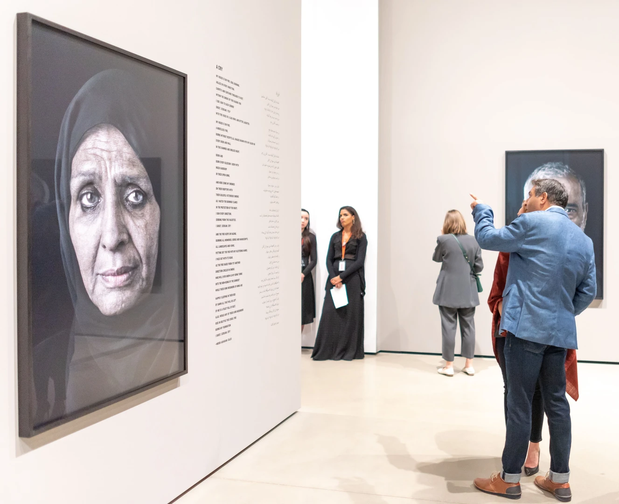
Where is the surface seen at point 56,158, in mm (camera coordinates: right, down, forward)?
(-908, -335, 2061)

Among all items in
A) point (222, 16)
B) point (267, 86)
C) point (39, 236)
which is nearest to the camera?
point (39, 236)

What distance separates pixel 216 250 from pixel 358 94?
14.3ft

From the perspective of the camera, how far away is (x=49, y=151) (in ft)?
6.66

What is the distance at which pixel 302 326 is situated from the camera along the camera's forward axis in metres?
7.39

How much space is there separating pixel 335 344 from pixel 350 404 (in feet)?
6.49

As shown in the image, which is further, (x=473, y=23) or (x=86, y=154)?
(x=473, y=23)

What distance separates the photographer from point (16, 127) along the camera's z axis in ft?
6.38

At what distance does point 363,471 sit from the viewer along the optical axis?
338cm

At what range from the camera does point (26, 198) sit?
1.94 metres

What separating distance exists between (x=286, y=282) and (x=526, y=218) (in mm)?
1953

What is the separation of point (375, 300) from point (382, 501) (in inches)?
160

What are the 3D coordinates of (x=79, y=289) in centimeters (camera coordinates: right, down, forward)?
(-87, 14, 218)

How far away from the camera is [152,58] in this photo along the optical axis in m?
2.72

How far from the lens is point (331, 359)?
675cm

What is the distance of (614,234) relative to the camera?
6.63 meters

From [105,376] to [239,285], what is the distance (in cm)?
133

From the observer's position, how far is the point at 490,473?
11.0 ft

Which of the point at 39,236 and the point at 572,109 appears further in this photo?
the point at 572,109

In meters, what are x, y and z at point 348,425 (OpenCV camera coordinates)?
(0.29, 1.28, 4.24)

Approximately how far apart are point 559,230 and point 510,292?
0.40 m

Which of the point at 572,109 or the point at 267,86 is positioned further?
the point at 572,109

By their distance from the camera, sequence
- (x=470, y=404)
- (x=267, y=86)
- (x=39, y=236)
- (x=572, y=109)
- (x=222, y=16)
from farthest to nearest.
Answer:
(x=572, y=109), (x=470, y=404), (x=267, y=86), (x=222, y=16), (x=39, y=236)
